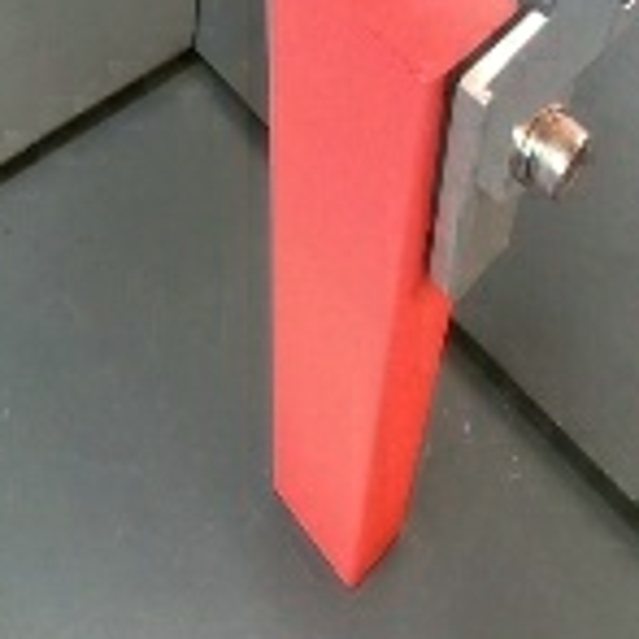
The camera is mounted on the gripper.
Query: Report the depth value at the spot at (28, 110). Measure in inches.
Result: 12.2 inches, roughly.
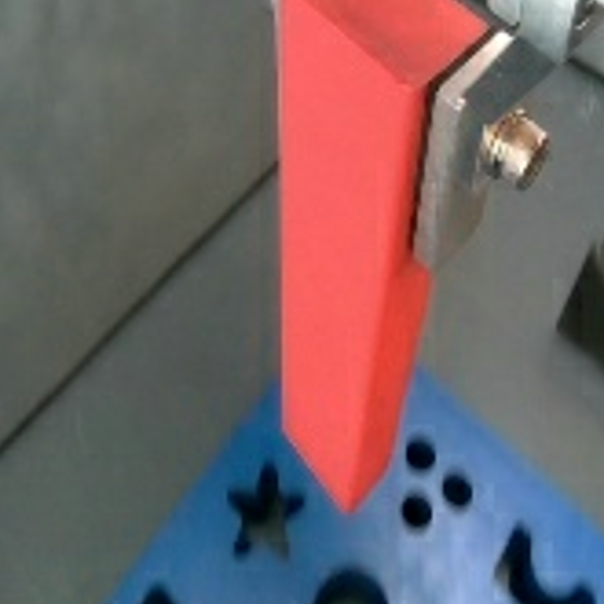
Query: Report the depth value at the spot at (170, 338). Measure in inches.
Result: 17.6 inches, roughly.
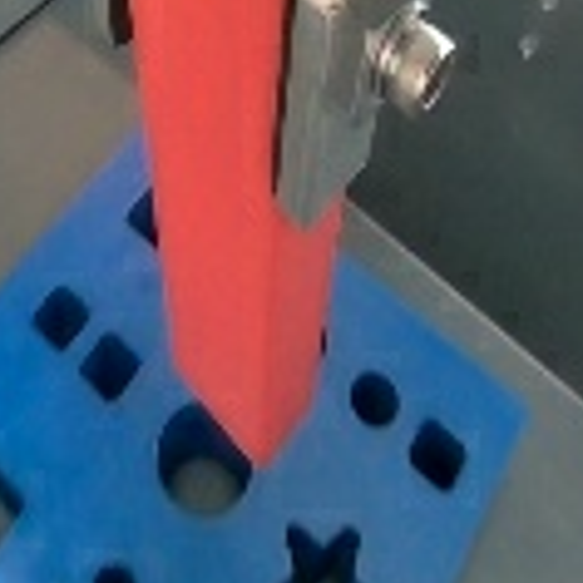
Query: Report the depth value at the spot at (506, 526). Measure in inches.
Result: 16.0 inches, roughly.
